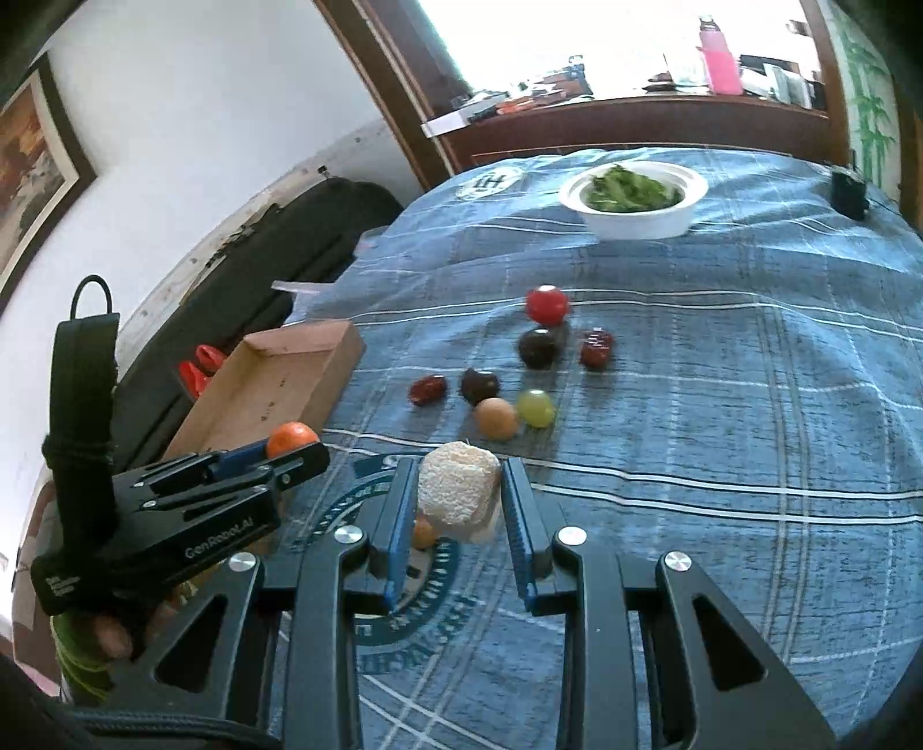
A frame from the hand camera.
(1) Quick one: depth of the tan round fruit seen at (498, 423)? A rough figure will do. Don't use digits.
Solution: Twenty-one centimetres
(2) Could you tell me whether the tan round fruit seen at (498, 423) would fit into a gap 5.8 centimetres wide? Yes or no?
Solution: Yes
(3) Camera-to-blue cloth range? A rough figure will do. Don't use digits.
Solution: Fifteen centimetres
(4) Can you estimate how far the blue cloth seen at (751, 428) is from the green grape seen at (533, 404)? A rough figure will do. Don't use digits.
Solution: Thirteen centimetres
